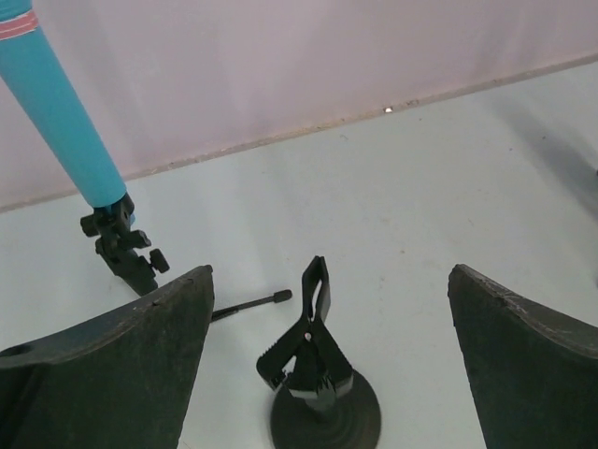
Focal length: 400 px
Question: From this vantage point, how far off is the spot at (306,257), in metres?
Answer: About 0.514 metres.

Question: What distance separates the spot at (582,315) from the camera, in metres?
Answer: About 0.431 metres.

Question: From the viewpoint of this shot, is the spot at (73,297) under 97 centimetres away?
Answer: Yes.

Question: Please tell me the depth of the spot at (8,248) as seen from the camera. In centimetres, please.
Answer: About 56.9 centimetres.

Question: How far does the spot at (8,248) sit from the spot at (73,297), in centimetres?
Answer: About 13.7 centimetres.

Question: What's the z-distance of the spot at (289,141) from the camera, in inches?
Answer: About 25.1 inches.

